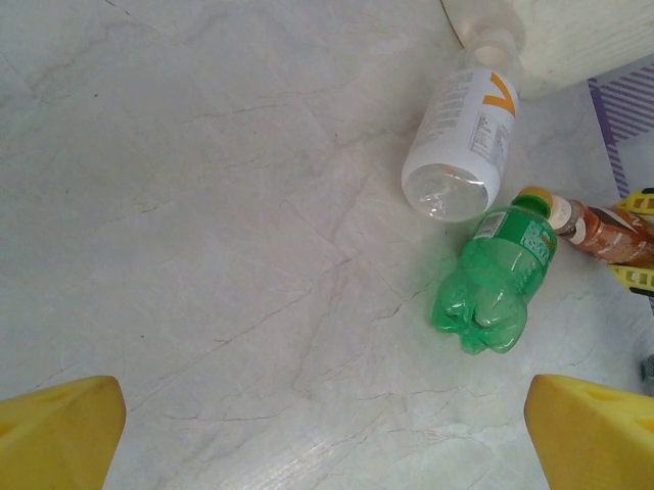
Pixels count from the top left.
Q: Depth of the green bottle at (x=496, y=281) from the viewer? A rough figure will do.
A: around 27 centimetres
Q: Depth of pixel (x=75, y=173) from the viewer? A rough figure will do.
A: around 19 centimetres
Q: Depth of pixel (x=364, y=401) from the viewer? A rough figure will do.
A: around 26 centimetres
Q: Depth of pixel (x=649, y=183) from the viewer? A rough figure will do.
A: around 57 centimetres
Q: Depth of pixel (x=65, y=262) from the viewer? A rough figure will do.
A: around 18 centimetres
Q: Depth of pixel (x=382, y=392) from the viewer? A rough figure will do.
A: around 27 centimetres
